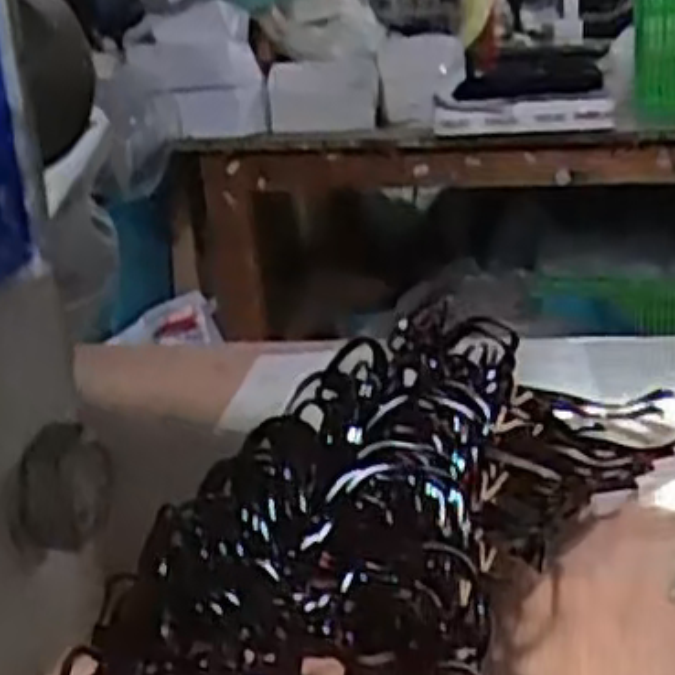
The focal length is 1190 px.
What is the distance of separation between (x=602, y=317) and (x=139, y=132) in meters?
1.072

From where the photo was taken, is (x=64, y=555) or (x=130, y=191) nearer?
(x=64, y=555)

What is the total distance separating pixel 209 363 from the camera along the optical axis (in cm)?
105.6

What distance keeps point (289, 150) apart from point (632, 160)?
688mm

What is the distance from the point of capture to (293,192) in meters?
2.542

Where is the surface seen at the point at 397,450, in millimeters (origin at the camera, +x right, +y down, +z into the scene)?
(30, 57, 597)

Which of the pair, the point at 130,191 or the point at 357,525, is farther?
the point at 130,191

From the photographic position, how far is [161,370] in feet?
3.372

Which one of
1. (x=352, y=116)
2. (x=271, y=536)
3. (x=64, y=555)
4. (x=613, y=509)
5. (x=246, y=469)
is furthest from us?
(x=352, y=116)

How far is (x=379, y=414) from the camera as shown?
0.646 metres

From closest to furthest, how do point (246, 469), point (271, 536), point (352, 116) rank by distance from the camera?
point (271, 536) → point (246, 469) → point (352, 116)

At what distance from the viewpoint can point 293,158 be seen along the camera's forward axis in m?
2.502

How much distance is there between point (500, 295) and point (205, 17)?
32.25 inches

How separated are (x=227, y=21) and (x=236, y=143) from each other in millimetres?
241

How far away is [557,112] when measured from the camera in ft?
7.680

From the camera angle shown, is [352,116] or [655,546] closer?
[655,546]

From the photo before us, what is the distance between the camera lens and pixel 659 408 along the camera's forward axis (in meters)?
0.849

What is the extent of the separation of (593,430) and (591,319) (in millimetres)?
1753

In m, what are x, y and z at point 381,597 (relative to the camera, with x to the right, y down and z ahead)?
(0.019, 0.111, 0.505)

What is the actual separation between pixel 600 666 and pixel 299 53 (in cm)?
217.0

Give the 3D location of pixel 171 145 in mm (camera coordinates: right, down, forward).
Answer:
(-341, -393, 2463)

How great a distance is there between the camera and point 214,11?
2429 mm

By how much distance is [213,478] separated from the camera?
2.013 feet
